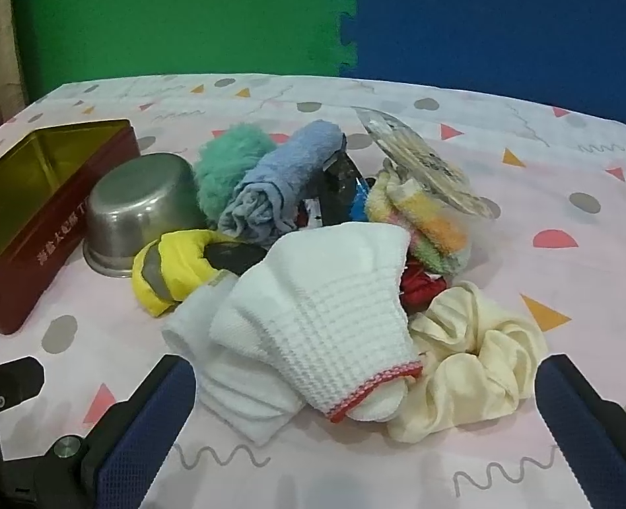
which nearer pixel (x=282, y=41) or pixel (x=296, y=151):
pixel (x=296, y=151)
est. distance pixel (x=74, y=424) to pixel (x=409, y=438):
0.180 m
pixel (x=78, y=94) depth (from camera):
0.627 m
